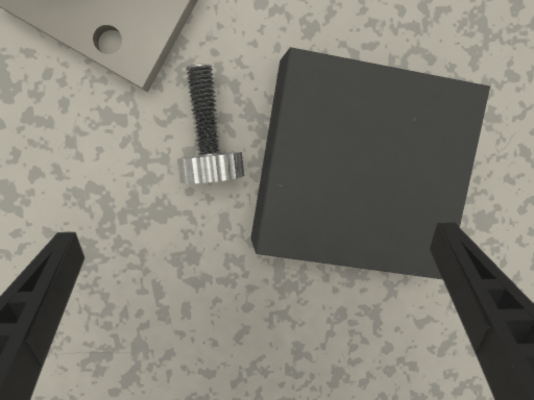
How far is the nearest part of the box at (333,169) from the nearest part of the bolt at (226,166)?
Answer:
1 cm
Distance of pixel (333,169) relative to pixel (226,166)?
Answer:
6 cm
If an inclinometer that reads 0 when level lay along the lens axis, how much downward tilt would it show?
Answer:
80°
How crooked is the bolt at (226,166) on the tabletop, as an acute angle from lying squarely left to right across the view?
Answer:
84°
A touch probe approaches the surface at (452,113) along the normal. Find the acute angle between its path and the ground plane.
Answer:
90°
